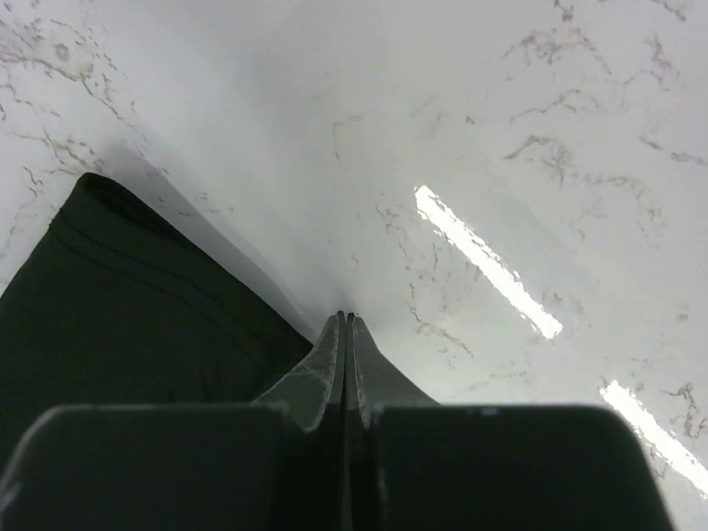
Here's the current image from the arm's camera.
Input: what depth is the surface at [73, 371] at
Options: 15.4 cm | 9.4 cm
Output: 15.4 cm
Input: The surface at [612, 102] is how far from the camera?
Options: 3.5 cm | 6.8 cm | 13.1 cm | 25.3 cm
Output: 13.1 cm
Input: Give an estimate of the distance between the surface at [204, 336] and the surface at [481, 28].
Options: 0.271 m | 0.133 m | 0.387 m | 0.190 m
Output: 0.133 m
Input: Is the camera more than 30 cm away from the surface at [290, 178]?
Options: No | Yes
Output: No
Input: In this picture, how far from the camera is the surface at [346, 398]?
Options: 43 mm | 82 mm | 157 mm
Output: 82 mm
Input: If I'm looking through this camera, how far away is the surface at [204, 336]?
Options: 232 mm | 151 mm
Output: 151 mm
